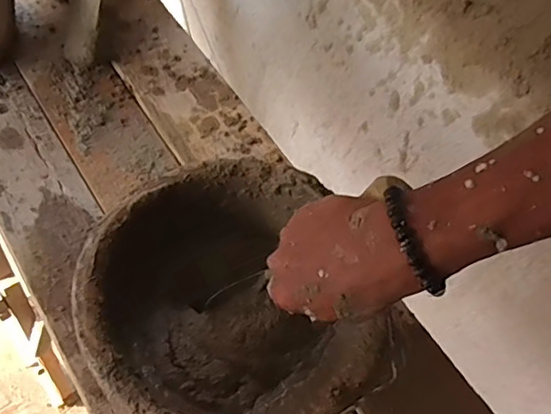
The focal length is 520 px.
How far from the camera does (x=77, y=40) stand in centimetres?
67.4

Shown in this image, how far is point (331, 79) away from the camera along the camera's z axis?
1.041m

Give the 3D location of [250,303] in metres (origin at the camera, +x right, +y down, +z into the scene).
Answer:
(-0.024, 0.087, 0.458)

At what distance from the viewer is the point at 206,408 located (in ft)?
1.372

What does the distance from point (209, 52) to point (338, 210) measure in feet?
3.665

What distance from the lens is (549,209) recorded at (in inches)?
10.77

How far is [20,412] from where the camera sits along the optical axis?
2.243 meters

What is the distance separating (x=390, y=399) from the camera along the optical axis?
1.772 ft

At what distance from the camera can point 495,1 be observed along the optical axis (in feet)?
2.312

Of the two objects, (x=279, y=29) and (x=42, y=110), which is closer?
(x=42, y=110)

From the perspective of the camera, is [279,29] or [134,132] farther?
[279,29]

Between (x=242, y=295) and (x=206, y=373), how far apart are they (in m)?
0.076

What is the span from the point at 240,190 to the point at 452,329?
76.4cm

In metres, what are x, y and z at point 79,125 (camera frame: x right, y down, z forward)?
(-0.261, -0.108, 0.672)

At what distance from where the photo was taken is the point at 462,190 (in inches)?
11.54

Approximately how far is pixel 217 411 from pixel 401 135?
0.662 meters

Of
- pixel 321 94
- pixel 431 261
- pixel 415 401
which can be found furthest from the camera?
pixel 321 94

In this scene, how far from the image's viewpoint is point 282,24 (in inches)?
42.18

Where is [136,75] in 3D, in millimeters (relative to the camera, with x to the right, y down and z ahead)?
(-193, -181, 714)

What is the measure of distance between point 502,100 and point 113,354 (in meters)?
0.625

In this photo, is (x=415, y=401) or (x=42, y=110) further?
(x=42, y=110)

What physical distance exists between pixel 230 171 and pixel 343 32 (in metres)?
0.562

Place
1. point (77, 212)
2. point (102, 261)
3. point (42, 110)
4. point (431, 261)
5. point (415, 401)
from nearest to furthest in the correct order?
point (431, 261) → point (102, 261) → point (415, 401) → point (77, 212) → point (42, 110)
